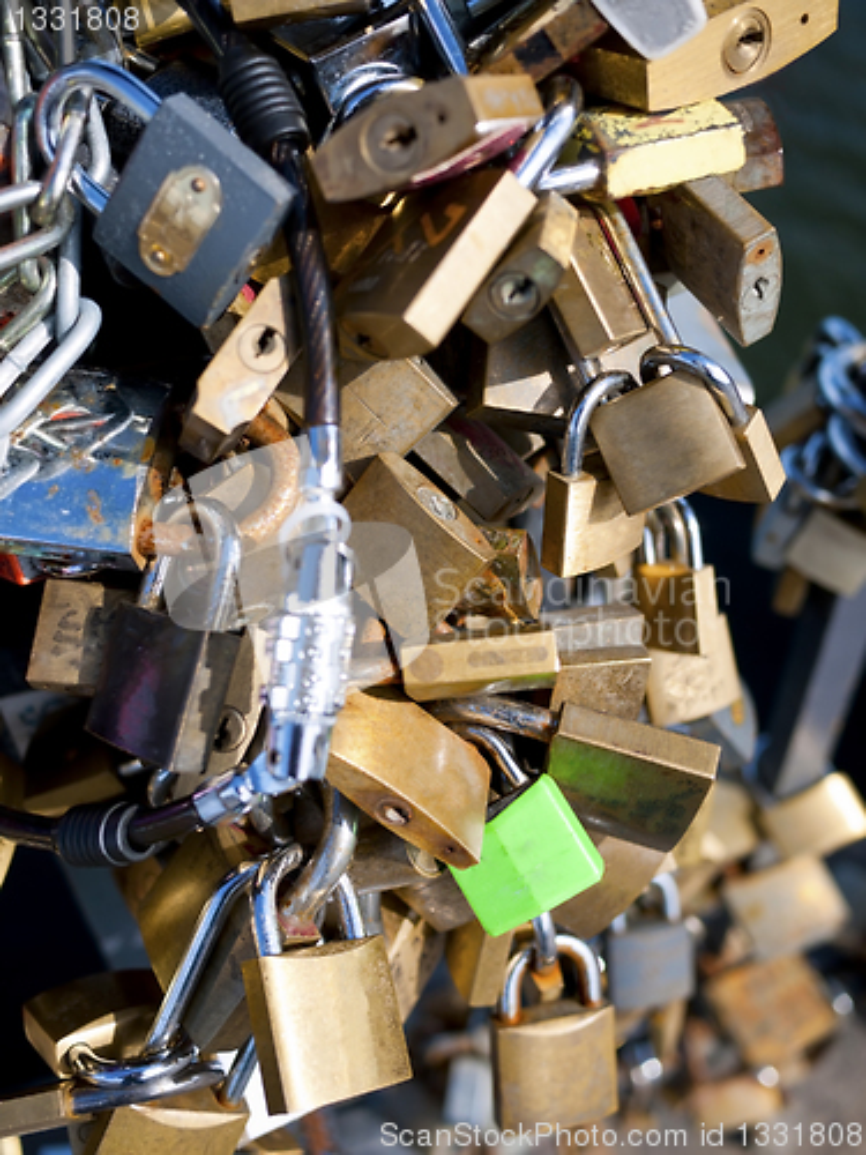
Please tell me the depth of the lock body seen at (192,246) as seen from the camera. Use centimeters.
Roughly 32.3 cm.
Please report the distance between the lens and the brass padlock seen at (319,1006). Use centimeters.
About 35.7 cm.
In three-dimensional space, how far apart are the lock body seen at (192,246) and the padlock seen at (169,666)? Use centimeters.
It's about 10.7 cm.
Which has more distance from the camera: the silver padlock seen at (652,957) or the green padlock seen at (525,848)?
The silver padlock is further.
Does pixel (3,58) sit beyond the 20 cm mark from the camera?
Yes.
